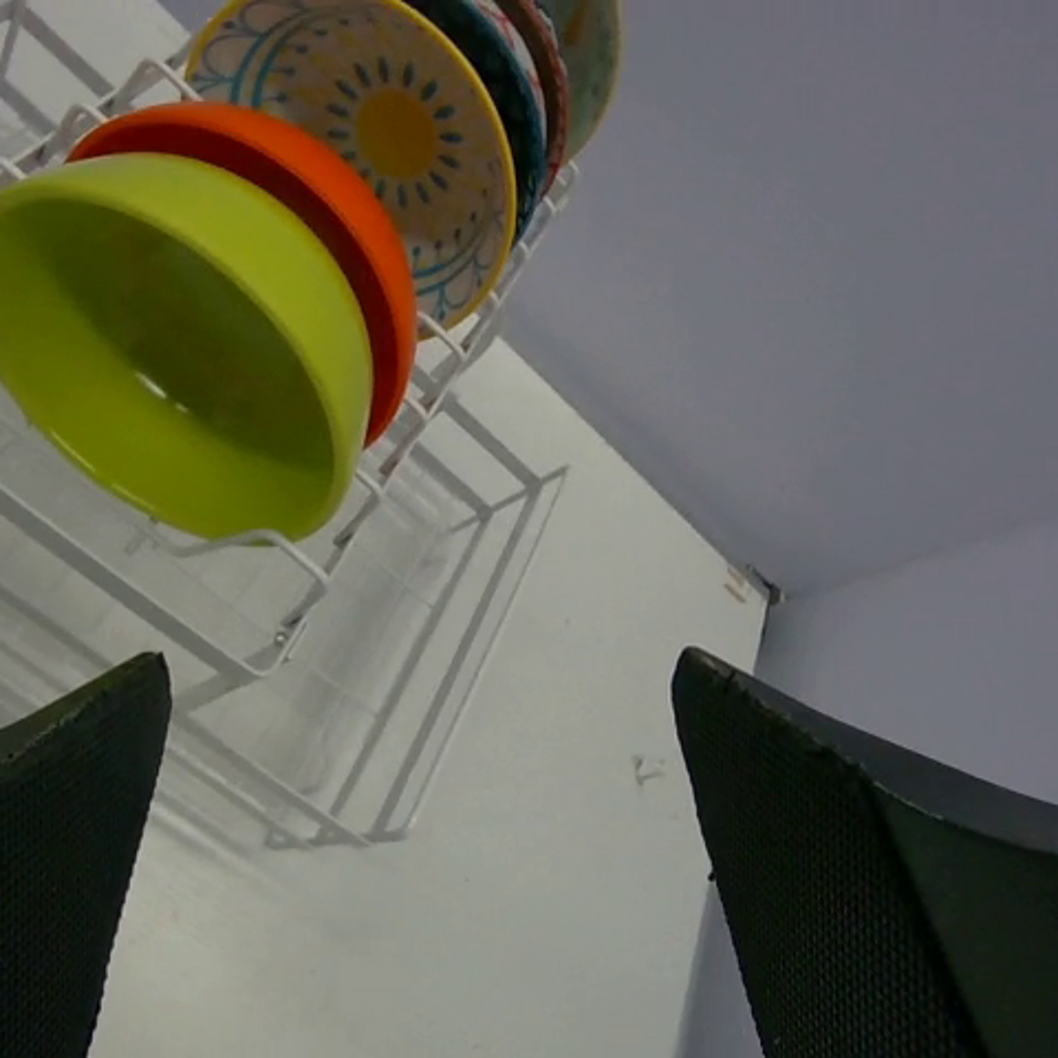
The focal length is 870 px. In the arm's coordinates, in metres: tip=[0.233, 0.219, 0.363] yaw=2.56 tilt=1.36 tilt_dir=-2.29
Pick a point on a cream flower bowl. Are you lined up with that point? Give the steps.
Cream flower bowl: at (366, 111)
Where the gripper would land if lowered vertically: (24, 837)
Offset right in the picture ≈ 0.021 m
Offset up in the picture ≈ 0.223 m
Picture right, in the arm's axes = (cos(yaw), sin(yaw)) = (cos(2.56), sin(2.56)) = (-0.836, 0.549)
Picture up, in the arm's axes = (-sin(yaw), cos(yaw)) = (-0.549, -0.836)
Move = offset right × picture right + offset up × picture up = 0.021 × (-0.836, 0.549) + 0.223 × (-0.549, -0.836) = (-0.140, -0.175) m
New position = tip + move = (0.233, 0.219) + (-0.140, -0.175) = (0.093, 0.044) m
Length of the move = √((-0.140)² + (-0.175)²) = 0.224 m
Lined up (within 0.02 m)? 0.224 ≥ 0.02, so no
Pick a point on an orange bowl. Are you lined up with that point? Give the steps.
Orange bowl: at (349, 210)
Where the gripper would land if lowered vertically: (24, 837)
Offset right in the picture ≈ -0.008 m, ignoring height (the point only appears right of the landing spot because of the viewpoint)
Offset up in the picture ≈ 0.116 m
Picture right, in the arm's axes = (cos(yaw), sin(yaw)) = (cos(2.56), sin(2.56)) = (-0.836, 0.549)
Picture up, in the arm's axes = (-sin(yaw), cos(yaw)) = (-0.549, -0.836)
Move = offset right × picture right + offset up × picture up = -0.008 × (-0.836, 0.549) + 0.116 × (-0.549, -0.836) = (-0.057, -0.101) m
New position = tip + move = (0.233, 0.219) + (-0.057, -0.101) = (0.176, 0.118) m
Length of the move = √((-0.057)² + (-0.101)²) = 0.116 m
Lined up (within 0.02 m)? 0.116 ≥ 0.02, so no
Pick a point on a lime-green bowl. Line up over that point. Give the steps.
Lime-green bowl: at (157, 353)
Where the gripper would land if lowered vertically: (24, 837)
Offset right in the picture ≈ -0.030 m, ignoring height (the point only appears right of the landing spot because of the viewpoint)
Offset up in the picture ≈ 0.112 m
Picture right, in the arm's axes = (cos(yaw), sin(yaw)) = (cos(2.56), sin(2.56)) = (-0.836, 0.549)
Picture up, in the arm's axes = (-sin(yaw), cos(yaw)) = (-0.549, -0.836)
Move = offset right × picture right + offset up × picture up = -0.030 × (-0.836, 0.549) + 0.112 × (-0.549, -0.836) = (-0.036, -0.110) m
New position = tip + move = (0.233, 0.219) + (-0.036, -0.110) = (0.197, 0.109) m
Length of the move = √((-0.036)² + (-0.110)²) = 0.116 m
Lined up to begin with (within 0.02 m)? 0.116 ≥ 0.02, so no
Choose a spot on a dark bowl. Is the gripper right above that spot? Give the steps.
Dark bowl: at (501, 56)
Where the gripper would land if lowered vertically: (24, 837)
Offset right in the picture ≈ 0.038 m
Offset up in the picture ≈ 0.201 m
Picture right, in the arm's axes = (cos(yaw), sin(yaw)) = (cos(2.56), sin(2.56)) = (-0.836, 0.549)
Picture up, in the arm's axes = (-sin(yaw), cos(yaw)) = (-0.549, -0.836)
Move = offset right × picture right + offset up × picture up = 0.038 × (-0.836, 0.549) + 0.201 × (-0.549, -0.836) = (-0.142, -0.147) m
New position = tip + move = (0.233, 0.219) + (-0.142, -0.147) = (0.091, 0.072) m
Length of the move = √((-0.142)² + (-0.147)²) = 0.204 m
Lined up (within 0.02 m)? 0.204 ≥ 0.02, so no
